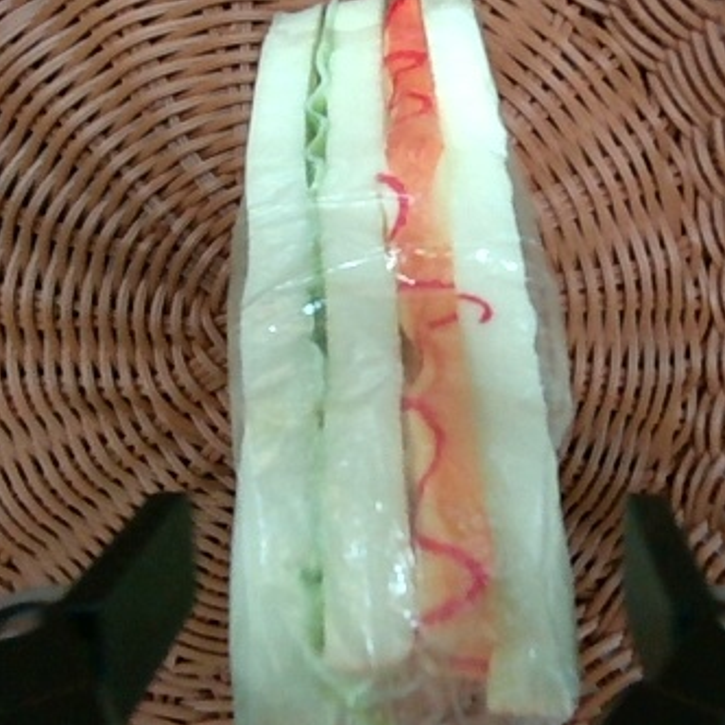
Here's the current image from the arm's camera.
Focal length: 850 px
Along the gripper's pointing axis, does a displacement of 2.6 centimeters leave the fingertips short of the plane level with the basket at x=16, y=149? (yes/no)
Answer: Yes
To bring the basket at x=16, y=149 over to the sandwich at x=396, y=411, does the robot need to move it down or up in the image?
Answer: down
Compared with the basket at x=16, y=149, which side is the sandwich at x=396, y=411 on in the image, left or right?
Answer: right
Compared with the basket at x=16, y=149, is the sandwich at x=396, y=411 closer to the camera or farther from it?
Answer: closer
